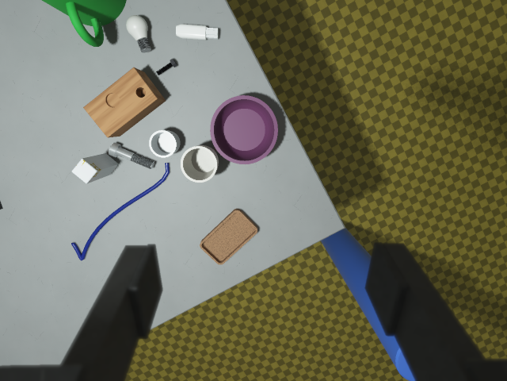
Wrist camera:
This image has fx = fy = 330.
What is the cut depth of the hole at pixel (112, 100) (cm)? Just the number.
0.4

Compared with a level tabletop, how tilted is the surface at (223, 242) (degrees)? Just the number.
0

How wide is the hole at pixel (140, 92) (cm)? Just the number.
1.2

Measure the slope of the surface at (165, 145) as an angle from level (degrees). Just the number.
0

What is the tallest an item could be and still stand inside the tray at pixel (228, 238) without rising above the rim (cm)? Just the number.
0.8

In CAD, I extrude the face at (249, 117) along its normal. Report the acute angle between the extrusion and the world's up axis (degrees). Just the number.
0

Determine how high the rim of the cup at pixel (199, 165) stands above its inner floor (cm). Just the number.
4.6

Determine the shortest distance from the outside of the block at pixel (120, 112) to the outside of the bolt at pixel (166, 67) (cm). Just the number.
1.3

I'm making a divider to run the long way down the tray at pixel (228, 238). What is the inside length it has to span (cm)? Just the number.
7.4

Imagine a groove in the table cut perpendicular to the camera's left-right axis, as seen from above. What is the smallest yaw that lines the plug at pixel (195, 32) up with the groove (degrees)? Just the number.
83

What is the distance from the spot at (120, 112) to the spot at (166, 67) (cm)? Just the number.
8.4

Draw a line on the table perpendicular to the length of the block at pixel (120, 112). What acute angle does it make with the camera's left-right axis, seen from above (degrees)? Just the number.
58

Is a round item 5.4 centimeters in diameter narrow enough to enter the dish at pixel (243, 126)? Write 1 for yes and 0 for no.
1

